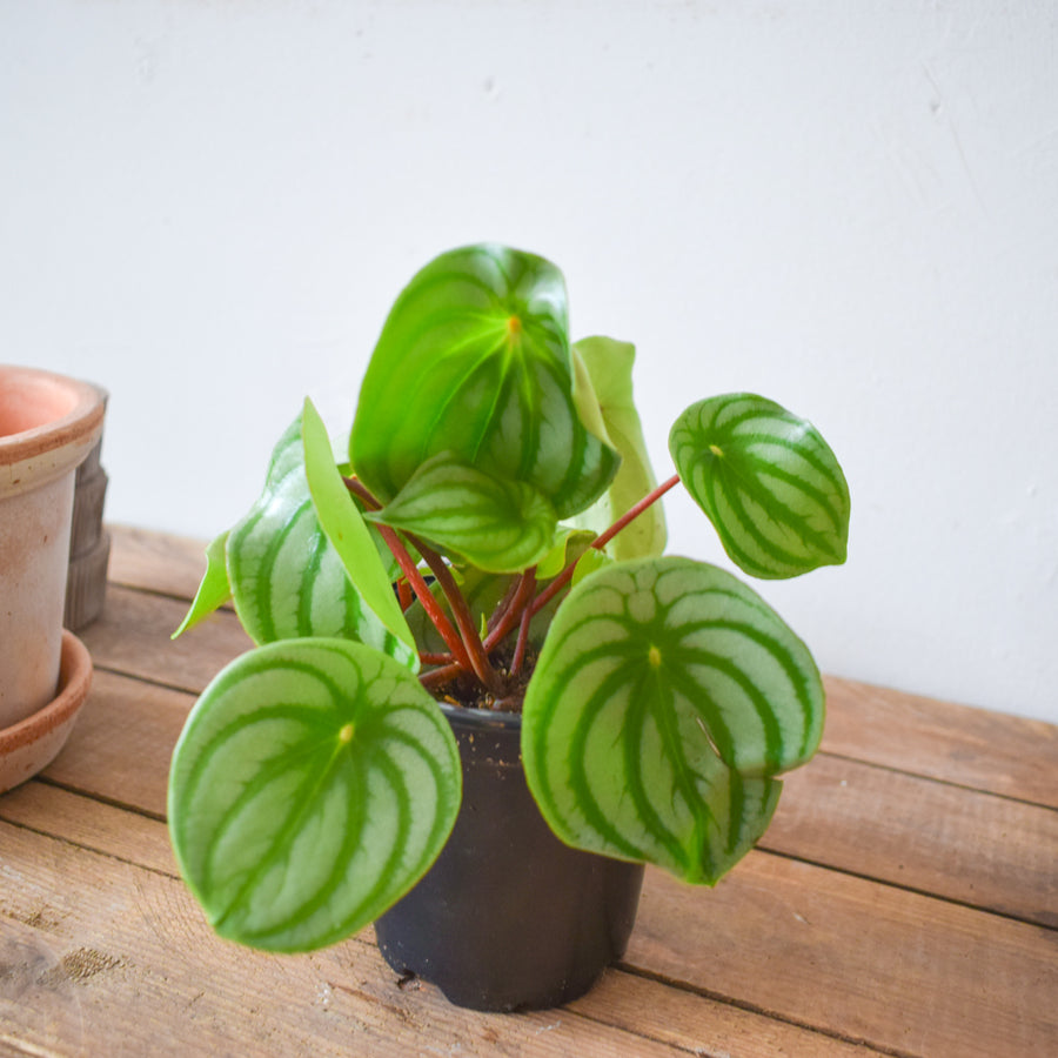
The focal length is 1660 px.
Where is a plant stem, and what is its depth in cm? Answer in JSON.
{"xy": [415, 578], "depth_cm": 56.5}
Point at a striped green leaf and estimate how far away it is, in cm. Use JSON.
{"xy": [668, 715], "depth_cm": 52.2}
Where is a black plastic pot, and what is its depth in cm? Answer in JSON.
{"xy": [509, 892], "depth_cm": 59.3}
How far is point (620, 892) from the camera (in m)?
0.622
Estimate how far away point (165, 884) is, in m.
0.677
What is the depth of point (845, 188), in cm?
86.5
